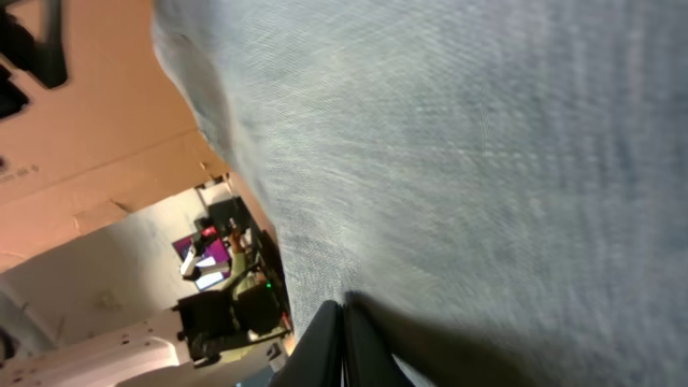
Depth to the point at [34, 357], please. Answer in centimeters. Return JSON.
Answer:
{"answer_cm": 40.8}
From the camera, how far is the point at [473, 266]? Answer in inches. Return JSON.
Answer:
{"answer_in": 3.1}
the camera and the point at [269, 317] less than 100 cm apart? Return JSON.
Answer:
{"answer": true}
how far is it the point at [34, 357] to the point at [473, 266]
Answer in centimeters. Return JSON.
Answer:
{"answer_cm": 54.2}
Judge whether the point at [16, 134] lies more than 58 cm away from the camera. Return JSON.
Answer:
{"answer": true}
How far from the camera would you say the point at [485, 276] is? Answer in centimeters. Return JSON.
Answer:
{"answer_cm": 7.6}
